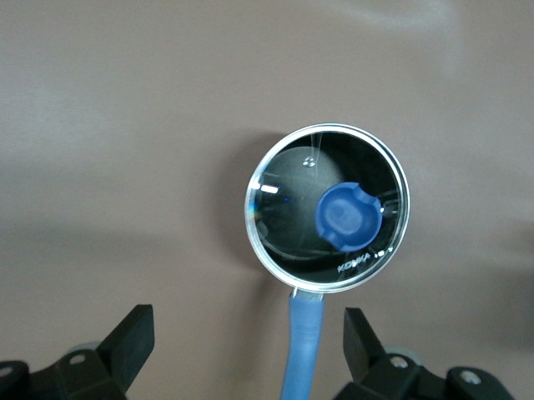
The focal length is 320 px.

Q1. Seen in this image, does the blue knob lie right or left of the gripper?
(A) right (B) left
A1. A

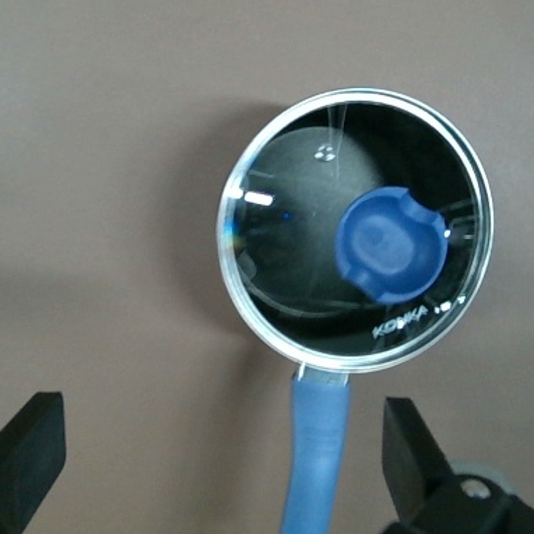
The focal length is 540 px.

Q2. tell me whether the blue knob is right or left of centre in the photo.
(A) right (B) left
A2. A

